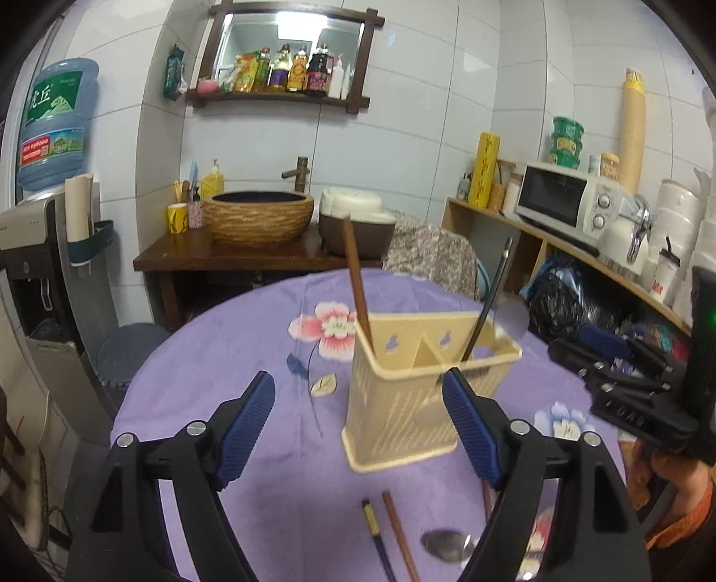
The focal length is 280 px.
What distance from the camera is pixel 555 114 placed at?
0.795 metres

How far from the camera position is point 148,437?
8.44 inches

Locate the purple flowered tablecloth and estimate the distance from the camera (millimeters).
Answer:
(233,358), 363 millimeters

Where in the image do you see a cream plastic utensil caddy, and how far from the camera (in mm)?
[403,416], 205 mm

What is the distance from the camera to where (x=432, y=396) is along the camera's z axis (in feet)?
0.654

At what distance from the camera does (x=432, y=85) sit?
980mm

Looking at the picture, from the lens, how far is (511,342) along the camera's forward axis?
0.739 ft

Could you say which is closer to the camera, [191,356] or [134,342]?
[191,356]

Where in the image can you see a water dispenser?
(50, 188)

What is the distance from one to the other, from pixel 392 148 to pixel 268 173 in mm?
560

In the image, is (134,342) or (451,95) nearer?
(134,342)

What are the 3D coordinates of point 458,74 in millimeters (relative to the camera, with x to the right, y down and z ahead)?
(501, -1134, 963)

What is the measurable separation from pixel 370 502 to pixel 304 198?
937 millimetres

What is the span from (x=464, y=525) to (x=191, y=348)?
1.402 feet

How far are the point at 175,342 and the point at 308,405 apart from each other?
241 millimetres

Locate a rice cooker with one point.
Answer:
[359, 223]

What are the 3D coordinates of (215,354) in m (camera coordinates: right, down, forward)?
(-0.213, 0.080, 0.362)

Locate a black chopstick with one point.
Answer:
[487,300]

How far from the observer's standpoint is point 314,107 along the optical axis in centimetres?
93.5

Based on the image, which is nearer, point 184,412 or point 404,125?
point 184,412

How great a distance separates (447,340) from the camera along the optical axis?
0.878ft

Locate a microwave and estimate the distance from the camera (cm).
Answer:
(563, 206), 74.0 cm

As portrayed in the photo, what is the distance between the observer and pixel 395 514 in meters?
0.204
